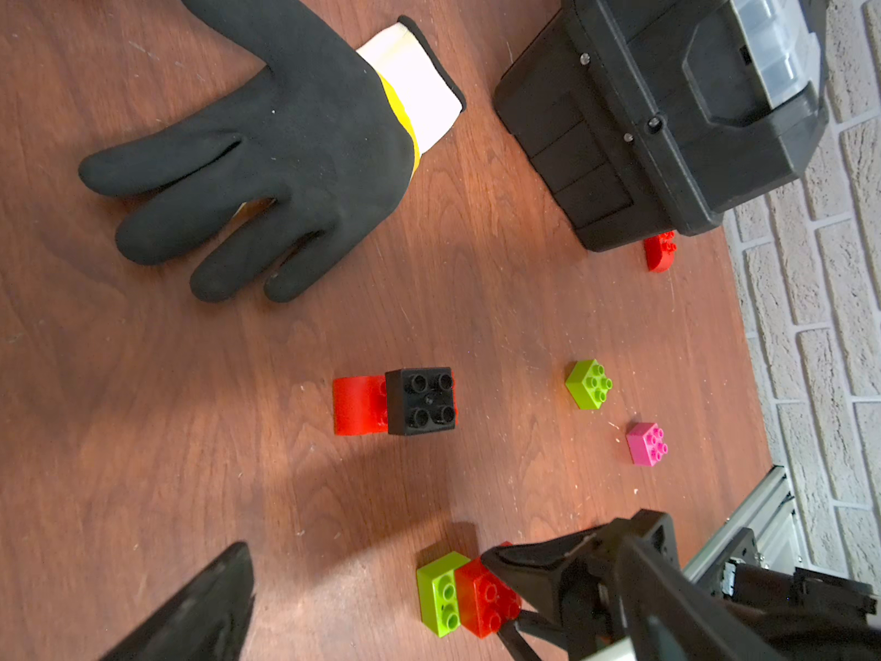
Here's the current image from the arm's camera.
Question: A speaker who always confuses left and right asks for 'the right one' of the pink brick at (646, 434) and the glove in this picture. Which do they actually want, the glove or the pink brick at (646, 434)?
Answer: the glove

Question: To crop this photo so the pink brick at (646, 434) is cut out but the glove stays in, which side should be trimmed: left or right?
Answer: right

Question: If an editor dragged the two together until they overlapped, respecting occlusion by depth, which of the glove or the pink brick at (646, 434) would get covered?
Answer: the pink brick

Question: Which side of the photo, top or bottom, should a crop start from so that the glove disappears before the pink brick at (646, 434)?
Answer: top

